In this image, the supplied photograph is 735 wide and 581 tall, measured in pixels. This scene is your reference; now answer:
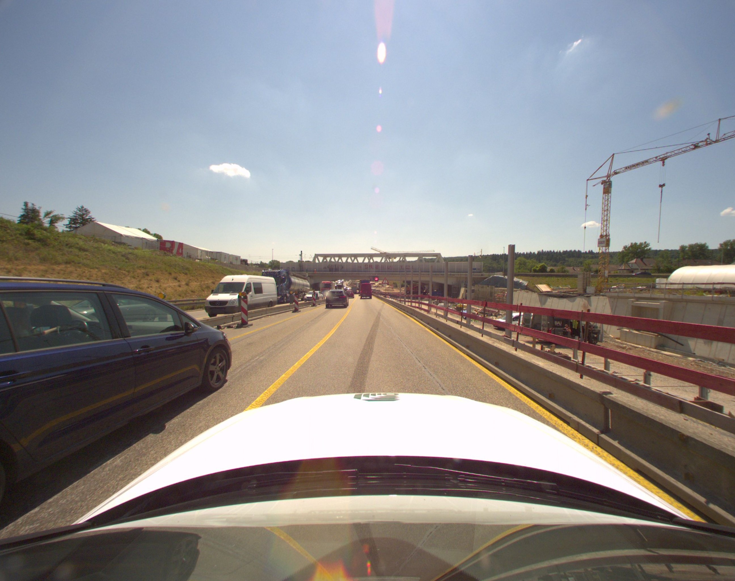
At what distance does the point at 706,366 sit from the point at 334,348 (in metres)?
27.2

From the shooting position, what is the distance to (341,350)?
22.7 feet

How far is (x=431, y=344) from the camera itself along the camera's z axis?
7.61 metres

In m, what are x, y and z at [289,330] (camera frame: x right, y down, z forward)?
(-3.22, 1.58, 10.67)

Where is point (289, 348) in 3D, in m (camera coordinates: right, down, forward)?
(-2.20, 1.57, 7.30)

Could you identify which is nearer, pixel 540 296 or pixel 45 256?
pixel 45 256

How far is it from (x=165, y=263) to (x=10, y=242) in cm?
1312

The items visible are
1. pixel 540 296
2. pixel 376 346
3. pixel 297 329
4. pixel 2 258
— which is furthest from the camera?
pixel 540 296

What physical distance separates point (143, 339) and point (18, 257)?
84.4 ft

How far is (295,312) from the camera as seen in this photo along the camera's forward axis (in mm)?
19453

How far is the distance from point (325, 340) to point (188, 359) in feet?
16.0

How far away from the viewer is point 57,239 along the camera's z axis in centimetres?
2231

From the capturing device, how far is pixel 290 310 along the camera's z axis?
66.6 feet

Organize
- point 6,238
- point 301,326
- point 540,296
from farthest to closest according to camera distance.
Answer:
1. point 540,296
2. point 6,238
3. point 301,326

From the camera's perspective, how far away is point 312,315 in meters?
17.4

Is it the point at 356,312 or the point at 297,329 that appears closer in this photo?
the point at 297,329

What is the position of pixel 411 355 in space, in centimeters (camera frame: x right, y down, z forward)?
(91, 152, 640)

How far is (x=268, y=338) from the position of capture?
8.95m

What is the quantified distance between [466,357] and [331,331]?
5.48m

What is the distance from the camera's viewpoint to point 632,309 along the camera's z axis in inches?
1112

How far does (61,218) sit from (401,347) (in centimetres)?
3009

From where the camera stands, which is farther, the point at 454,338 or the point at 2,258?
the point at 2,258

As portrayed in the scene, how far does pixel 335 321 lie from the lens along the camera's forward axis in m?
13.3
